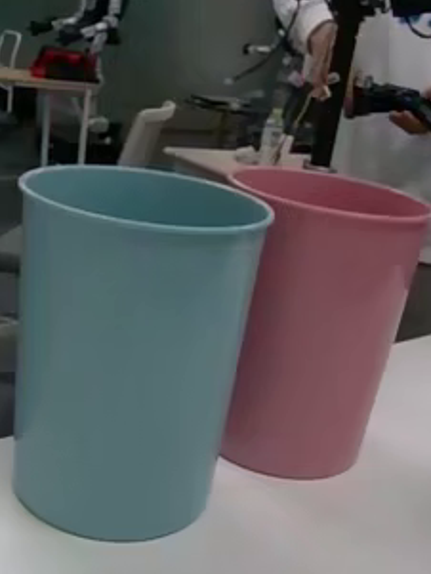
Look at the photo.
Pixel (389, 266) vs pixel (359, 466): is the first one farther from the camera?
No.
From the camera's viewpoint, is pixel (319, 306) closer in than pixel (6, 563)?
No.
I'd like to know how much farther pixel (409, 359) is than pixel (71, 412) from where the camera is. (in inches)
Close to 17 in.
